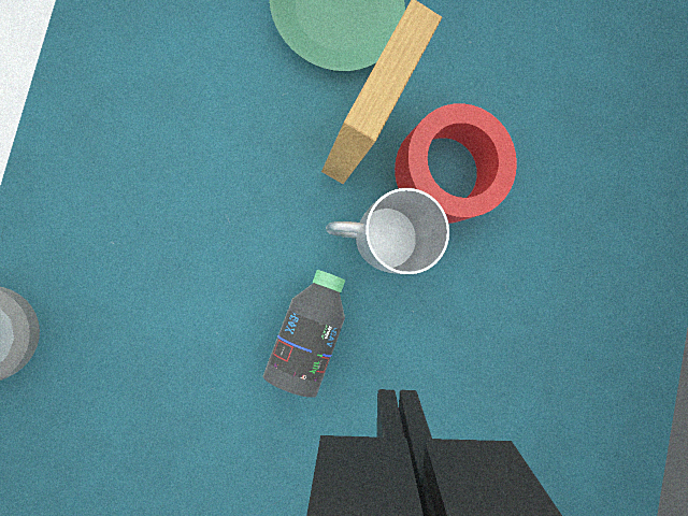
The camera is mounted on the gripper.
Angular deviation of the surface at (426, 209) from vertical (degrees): 2 deg
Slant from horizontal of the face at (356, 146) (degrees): 90 deg
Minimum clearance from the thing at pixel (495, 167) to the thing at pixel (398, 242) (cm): 0.5 cm
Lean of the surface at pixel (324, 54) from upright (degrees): 67 deg
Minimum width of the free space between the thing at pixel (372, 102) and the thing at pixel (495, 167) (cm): 3.5 cm
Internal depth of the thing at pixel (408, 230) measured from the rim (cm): 7.3 cm
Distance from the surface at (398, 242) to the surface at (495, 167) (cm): 12.6 cm
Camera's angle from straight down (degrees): 10 deg
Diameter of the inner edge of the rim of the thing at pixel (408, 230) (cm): 7.4 cm
